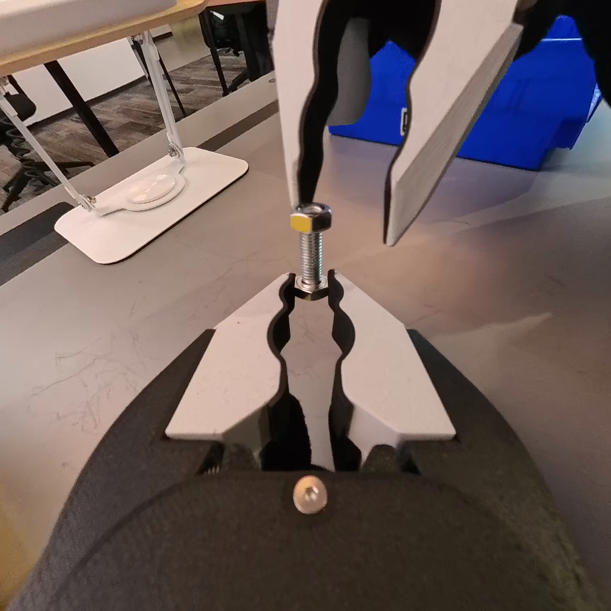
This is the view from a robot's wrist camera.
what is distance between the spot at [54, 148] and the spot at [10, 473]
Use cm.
384.6 cm.
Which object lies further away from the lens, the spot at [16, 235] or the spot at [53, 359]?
The spot at [16, 235].
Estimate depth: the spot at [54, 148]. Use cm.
278.7 cm.
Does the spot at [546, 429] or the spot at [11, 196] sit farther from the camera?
The spot at [11, 196].
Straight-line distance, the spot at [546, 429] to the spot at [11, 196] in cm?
296.8 cm.
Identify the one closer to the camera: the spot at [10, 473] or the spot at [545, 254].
The spot at [10, 473].
